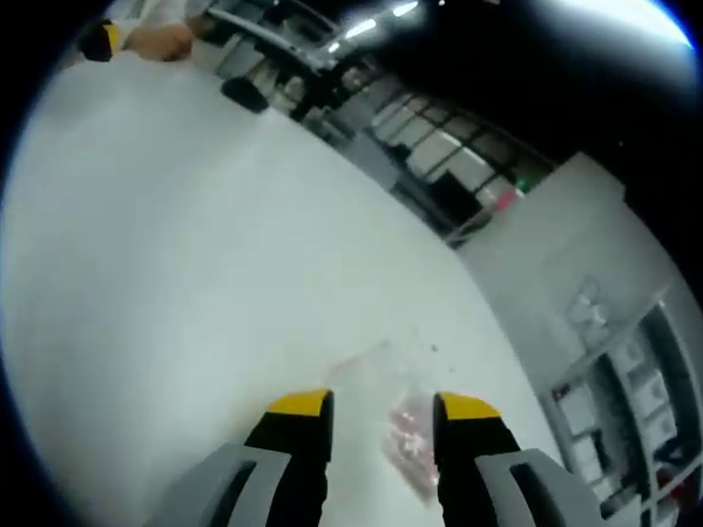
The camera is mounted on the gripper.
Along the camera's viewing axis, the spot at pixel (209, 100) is 26.3 cm out.
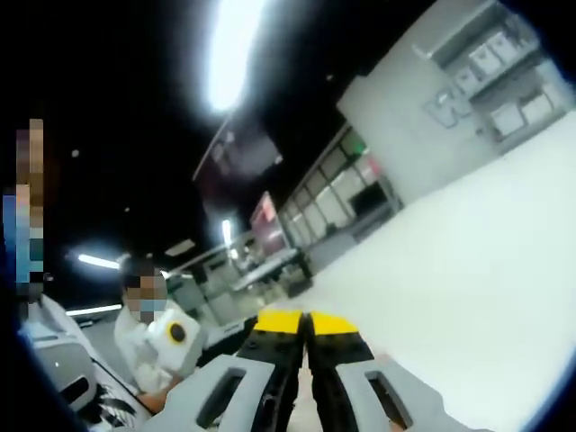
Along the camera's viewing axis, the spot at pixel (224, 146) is 76.4 cm out.
